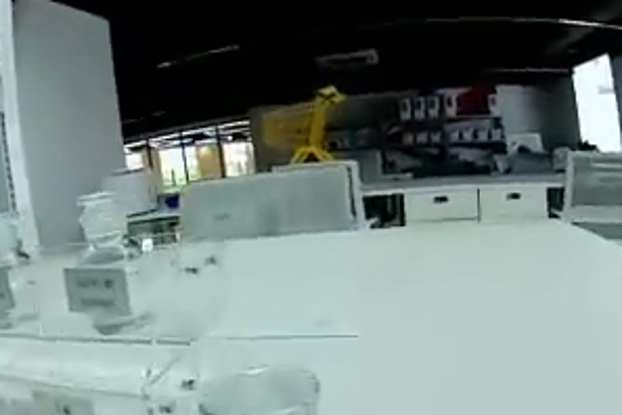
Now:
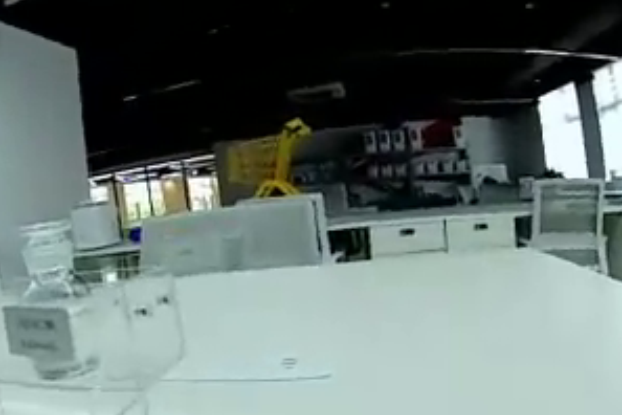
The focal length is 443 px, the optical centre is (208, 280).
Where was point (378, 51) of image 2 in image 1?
[411, 18]
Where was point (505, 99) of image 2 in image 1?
[541, 68]
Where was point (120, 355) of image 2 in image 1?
[172, 311]
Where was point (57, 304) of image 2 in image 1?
[114, 265]
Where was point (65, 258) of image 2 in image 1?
[121, 223]
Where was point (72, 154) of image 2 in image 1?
[107, 122]
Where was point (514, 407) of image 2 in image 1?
[533, 369]
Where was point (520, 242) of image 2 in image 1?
[552, 213]
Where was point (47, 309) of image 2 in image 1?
[105, 269]
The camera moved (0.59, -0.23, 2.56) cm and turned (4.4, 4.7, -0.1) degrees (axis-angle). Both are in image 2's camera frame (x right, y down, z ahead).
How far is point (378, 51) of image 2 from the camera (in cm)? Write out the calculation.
Same point in image 1: (411, 18)
Lens distortion: too large to triangulate
Estimated depth ≈ 417.8 cm
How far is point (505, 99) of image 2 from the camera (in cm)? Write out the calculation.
Same point in image 1: (541, 68)
Lens distortion: too large to triangulate
Estimated depth ≈ 392.7 cm
